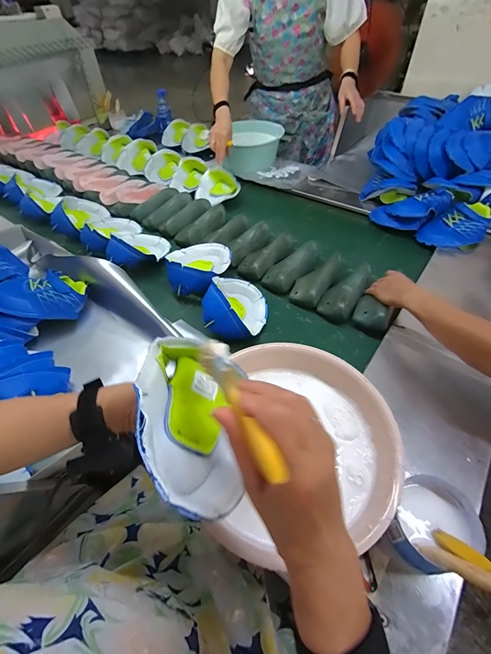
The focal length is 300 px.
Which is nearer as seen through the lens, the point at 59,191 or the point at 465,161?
the point at 465,161

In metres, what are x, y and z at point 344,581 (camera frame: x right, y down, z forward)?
(0.070, 0.181, 0.213)

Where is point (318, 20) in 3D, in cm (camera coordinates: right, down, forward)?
(28.2, -119.2, 116.7)

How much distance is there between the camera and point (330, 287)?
836 millimetres

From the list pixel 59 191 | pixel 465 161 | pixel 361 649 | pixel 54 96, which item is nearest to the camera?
pixel 361 649

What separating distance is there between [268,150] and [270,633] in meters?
1.532

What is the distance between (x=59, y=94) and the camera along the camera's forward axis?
1.821 metres

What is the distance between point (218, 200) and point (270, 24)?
691 mm

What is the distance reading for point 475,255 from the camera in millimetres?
1253

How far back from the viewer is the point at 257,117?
1.509 metres

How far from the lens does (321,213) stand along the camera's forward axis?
1180 millimetres

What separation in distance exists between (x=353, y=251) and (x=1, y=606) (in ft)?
3.416

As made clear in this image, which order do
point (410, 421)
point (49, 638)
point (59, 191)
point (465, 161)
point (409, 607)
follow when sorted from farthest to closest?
1. point (59, 191)
2. point (465, 161)
3. point (410, 421)
4. point (409, 607)
5. point (49, 638)

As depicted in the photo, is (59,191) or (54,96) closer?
(59,191)

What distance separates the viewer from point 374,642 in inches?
7.93

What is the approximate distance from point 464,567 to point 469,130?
1333 mm

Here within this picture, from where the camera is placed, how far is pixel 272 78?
1.313m

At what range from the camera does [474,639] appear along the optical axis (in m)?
0.903

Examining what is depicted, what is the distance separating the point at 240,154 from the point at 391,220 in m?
0.757

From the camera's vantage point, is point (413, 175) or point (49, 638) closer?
point (49, 638)

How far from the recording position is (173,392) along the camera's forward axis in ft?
1.062

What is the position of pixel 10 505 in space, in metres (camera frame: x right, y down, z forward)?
(-0.355, 0.270, 0.453)

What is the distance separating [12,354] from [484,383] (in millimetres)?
945
